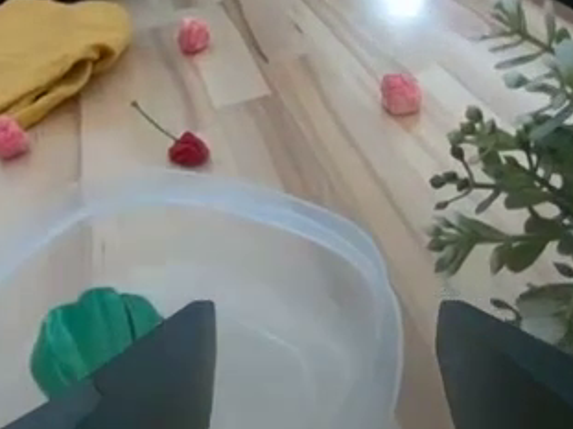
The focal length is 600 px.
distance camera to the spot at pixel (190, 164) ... 36.7cm
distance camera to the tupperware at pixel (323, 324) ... 25.8cm
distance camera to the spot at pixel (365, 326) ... 25.4cm
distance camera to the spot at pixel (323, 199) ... 32.6cm
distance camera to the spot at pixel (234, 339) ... 25.8cm
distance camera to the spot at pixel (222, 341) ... 25.8cm
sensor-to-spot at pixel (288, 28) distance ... 50.8cm
